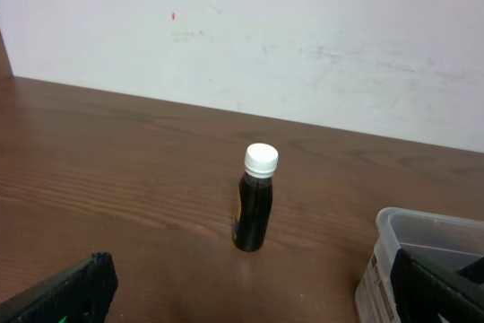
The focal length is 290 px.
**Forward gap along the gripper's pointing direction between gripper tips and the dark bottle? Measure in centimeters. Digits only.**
16.0

